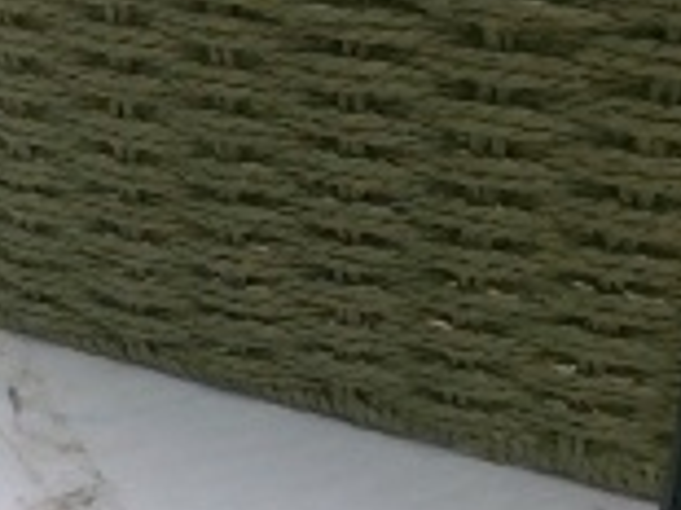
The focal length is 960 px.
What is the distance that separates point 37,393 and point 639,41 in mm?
148

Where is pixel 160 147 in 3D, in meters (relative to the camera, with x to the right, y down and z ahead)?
(-0.042, -0.024, 0.219)

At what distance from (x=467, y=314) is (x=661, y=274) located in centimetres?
3.9

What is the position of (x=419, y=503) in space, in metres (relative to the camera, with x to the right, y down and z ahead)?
(0.016, 0.053, 0.201)

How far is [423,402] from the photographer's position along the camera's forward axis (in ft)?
0.72

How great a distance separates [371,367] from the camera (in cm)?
22.0

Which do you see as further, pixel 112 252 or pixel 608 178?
pixel 112 252

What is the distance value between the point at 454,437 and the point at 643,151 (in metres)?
0.07

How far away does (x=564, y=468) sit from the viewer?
214 millimetres

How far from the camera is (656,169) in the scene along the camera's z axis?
198mm

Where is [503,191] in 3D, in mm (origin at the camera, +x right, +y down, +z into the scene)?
(33, -13, 206)

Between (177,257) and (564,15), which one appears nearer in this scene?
(564,15)

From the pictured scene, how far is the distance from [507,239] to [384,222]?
0.03 m

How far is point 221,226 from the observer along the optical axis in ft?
0.72

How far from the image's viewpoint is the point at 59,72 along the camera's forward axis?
22.1 centimetres

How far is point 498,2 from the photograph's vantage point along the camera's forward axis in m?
0.20

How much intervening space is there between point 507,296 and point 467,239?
0.59 inches

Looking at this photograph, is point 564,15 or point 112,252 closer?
point 564,15

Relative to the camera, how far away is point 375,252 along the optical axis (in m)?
0.21

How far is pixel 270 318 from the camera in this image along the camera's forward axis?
0.732 feet

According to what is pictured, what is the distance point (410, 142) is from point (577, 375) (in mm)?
61
